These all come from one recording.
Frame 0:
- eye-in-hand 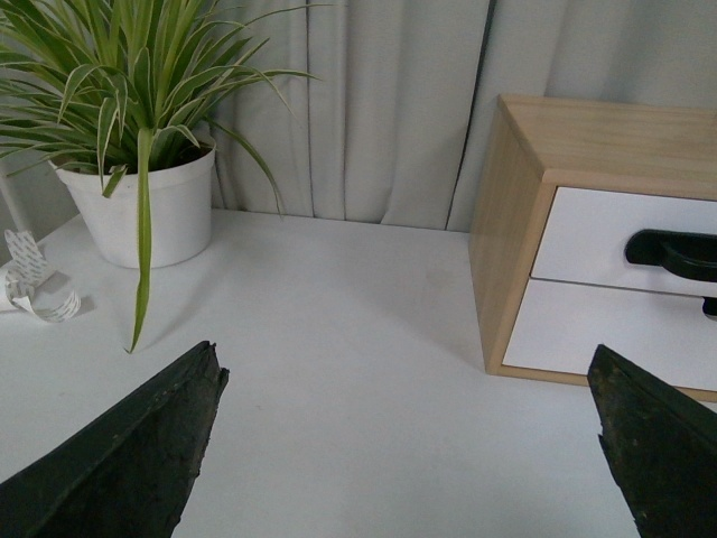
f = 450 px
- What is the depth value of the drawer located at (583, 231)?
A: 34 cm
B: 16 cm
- A
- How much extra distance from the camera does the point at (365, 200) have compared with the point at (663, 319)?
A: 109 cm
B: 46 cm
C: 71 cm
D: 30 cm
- D
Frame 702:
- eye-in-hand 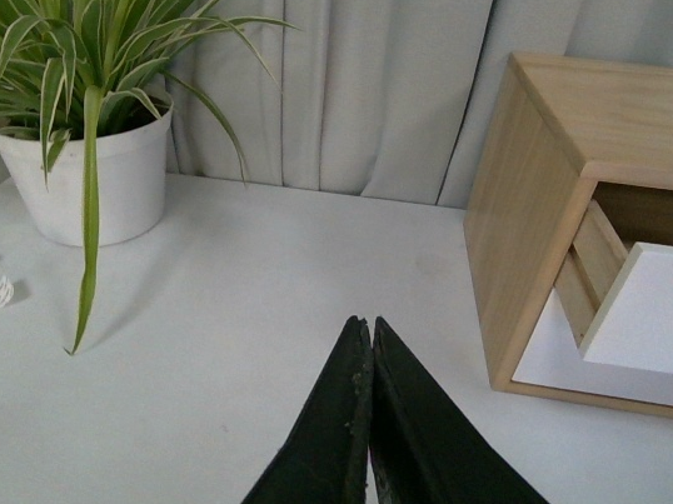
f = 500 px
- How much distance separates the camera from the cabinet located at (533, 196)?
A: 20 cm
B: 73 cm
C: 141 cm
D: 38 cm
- D
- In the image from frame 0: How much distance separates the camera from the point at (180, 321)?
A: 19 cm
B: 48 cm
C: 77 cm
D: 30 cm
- B
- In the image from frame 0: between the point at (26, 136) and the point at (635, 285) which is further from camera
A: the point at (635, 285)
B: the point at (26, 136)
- B
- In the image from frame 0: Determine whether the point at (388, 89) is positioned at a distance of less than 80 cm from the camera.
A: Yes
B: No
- A
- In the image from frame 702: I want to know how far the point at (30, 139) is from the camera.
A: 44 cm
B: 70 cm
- A
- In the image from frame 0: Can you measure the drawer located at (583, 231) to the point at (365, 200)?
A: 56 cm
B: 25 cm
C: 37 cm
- C
